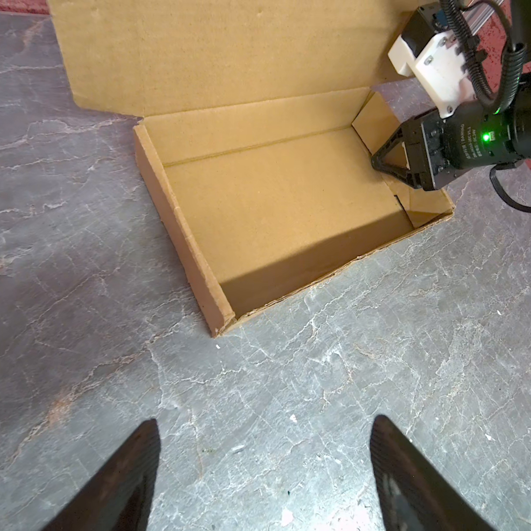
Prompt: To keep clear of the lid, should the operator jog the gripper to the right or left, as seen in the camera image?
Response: right

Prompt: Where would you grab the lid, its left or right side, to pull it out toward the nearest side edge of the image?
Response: left

